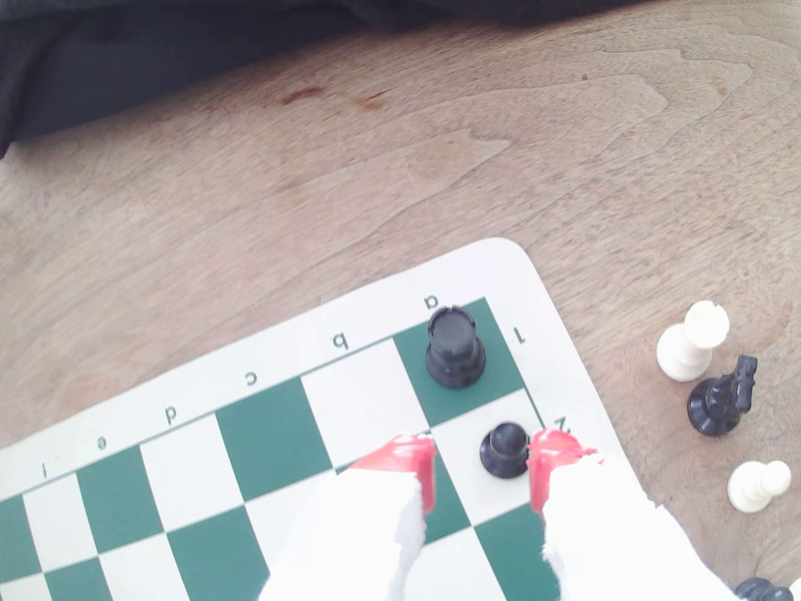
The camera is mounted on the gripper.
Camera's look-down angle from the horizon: 67°
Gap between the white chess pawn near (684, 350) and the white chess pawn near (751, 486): 38 mm
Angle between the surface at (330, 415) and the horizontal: 1°
